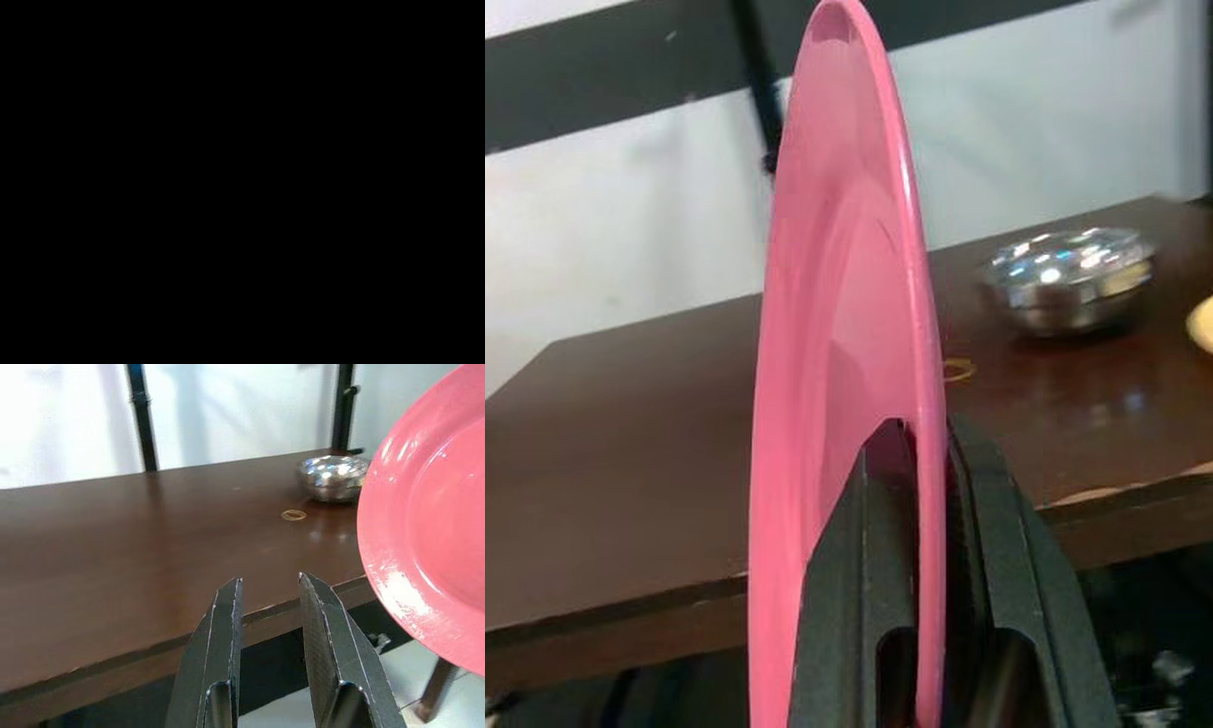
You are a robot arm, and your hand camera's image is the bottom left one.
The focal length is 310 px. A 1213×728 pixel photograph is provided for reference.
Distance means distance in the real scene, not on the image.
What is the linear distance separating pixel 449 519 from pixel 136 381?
3.189ft

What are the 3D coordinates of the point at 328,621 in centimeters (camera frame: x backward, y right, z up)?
(-8.2, 2.2, -2.0)

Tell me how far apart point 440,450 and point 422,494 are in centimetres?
3.3

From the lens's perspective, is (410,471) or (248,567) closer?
(410,471)

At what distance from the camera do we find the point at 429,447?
0.224 m

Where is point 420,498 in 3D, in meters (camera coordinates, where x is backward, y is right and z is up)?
(-0.225, 0.129, 0.034)

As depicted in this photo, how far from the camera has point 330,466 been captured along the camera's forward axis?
2.129 ft

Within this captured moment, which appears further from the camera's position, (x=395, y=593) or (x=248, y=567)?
(x=248, y=567)

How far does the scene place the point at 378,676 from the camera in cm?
7.0

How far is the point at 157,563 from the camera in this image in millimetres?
430

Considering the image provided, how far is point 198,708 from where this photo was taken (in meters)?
0.063

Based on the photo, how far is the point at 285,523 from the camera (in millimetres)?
537

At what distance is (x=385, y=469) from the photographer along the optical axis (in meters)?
0.236

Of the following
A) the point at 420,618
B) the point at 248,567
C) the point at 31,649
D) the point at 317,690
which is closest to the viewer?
the point at 317,690

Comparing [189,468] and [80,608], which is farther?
[189,468]

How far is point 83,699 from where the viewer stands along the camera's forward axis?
0.963 feet

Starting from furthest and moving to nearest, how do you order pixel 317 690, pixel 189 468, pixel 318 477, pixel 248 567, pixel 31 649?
1. pixel 189 468
2. pixel 318 477
3. pixel 248 567
4. pixel 31 649
5. pixel 317 690

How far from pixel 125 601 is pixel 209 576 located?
10.6 cm

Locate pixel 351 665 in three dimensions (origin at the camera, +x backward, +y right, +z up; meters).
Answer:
(-0.071, 0.025, -0.028)

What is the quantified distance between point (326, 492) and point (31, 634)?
0.493 meters

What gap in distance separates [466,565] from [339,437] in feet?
4.227

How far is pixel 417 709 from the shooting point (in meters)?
0.856

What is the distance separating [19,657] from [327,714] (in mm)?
332
